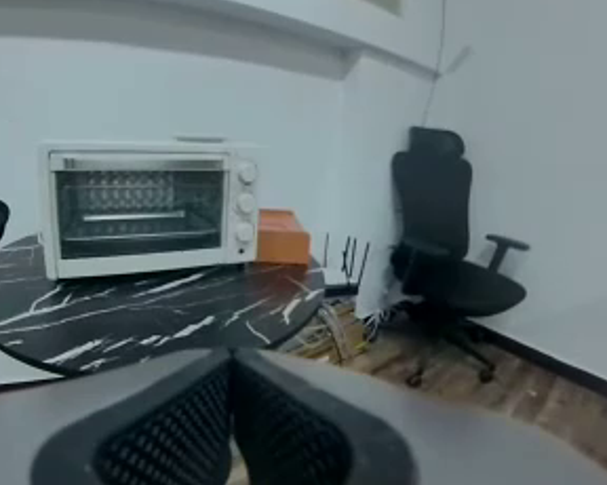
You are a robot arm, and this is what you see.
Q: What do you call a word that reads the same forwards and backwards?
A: A palindrome
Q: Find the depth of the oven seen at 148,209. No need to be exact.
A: ~21 inches.
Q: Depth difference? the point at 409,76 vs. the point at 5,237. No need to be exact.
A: ~32 inches.
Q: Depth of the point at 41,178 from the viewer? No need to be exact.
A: ~16 inches.
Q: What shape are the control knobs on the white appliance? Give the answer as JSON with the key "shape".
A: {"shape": "round"}
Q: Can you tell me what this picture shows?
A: A wide-angle view of a room where a countertop appliance and an orange box sit on a dark marble-patterned table, with a black office chair by the wall and part of a gripper in the foreground.
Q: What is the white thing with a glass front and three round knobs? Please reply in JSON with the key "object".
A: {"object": "toaster oven"}
